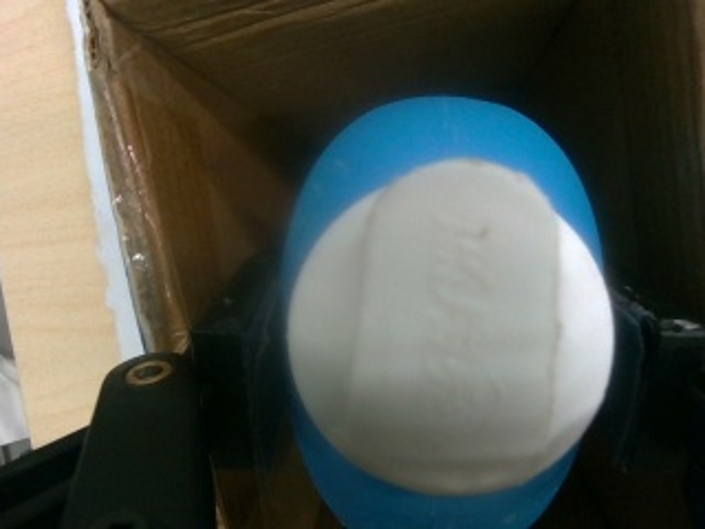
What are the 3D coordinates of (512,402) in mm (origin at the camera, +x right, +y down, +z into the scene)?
(22, 19, 65)

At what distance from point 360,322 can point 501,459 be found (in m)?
0.028

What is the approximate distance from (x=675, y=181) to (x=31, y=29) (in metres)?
0.338

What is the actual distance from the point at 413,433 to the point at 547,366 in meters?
0.021

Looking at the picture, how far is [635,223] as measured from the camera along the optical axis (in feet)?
0.278

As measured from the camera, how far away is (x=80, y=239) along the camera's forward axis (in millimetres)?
285

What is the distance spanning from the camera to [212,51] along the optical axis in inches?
3.88

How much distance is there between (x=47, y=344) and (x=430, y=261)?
0.304 meters

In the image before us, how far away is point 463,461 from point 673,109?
0.219ft

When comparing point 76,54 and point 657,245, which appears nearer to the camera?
point 657,245

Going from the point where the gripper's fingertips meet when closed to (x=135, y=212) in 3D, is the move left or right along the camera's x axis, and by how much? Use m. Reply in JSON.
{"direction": "left", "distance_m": 0.054}

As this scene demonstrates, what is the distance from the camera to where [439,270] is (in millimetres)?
66

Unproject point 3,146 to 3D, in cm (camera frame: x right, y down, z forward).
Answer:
(-20.6, -7.0, 29.3)

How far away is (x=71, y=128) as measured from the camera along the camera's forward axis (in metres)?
0.282

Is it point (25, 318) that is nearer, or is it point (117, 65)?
point (117, 65)

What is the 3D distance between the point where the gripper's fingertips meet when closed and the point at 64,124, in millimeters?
264

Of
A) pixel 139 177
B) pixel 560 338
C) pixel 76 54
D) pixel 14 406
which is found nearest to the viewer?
pixel 560 338

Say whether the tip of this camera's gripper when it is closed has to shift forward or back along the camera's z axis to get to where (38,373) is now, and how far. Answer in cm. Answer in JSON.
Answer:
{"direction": "forward", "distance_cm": 18.6}

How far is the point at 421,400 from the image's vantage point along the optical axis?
0.067m

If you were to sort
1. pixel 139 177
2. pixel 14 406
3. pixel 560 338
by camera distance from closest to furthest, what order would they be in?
pixel 560 338 < pixel 139 177 < pixel 14 406

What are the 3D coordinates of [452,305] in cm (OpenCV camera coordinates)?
(1.4, 0.6, 6.6)

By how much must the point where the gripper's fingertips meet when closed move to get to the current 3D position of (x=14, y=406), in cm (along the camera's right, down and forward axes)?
(-69.9, 28.1, 88.9)

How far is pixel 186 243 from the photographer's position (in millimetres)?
82

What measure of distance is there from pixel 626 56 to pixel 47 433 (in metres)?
0.351

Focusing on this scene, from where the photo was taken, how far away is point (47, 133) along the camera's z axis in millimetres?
286

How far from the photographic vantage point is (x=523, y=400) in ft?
0.214
